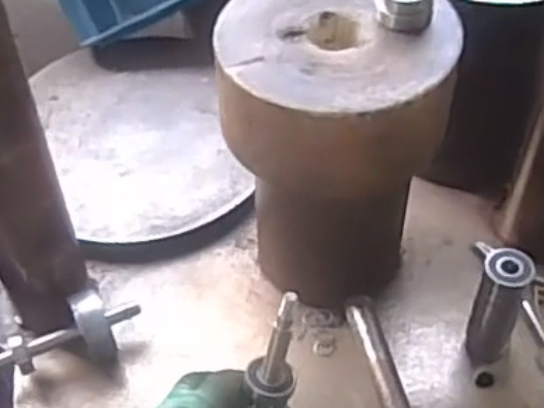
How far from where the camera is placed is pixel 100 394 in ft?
1.95

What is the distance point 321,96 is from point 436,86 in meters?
0.07

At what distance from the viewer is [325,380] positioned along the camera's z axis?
0.60 metres

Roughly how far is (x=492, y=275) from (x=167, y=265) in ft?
0.84

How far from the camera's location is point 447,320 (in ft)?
2.06

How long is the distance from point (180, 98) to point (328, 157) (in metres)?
0.31

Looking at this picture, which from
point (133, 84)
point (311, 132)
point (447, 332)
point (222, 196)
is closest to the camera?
point (311, 132)

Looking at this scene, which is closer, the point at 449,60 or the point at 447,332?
the point at 449,60

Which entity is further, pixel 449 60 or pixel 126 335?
pixel 126 335

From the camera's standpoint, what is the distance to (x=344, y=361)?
60.5 centimetres

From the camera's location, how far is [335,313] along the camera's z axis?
2.063 feet

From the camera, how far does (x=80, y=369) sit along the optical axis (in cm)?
60.4

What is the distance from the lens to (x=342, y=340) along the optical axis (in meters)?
0.61

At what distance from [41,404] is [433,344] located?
0.29 metres

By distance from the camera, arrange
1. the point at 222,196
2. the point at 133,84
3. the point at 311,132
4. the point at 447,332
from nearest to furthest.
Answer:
1. the point at 311,132
2. the point at 447,332
3. the point at 222,196
4. the point at 133,84

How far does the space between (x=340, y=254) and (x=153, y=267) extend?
16.3cm

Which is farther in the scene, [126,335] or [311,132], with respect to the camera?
[126,335]

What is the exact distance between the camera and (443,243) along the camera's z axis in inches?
26.66

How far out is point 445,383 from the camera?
59.2cm

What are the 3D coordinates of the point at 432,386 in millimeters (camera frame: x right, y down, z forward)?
(114, 131, 591)

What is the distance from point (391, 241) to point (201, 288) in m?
0.15

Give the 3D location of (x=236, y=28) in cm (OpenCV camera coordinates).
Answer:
(-2.3, -10.7, 51.6)

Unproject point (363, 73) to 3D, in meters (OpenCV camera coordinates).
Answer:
(0.052, -0.074, 0.486)
